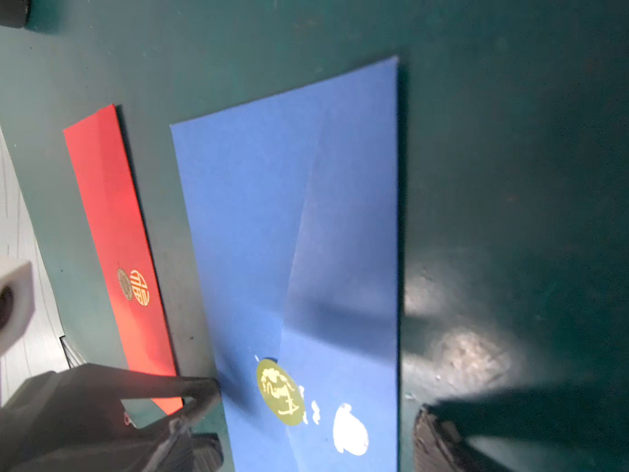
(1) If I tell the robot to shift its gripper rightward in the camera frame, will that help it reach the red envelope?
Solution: No
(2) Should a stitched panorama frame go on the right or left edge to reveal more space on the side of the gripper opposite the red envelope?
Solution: Right
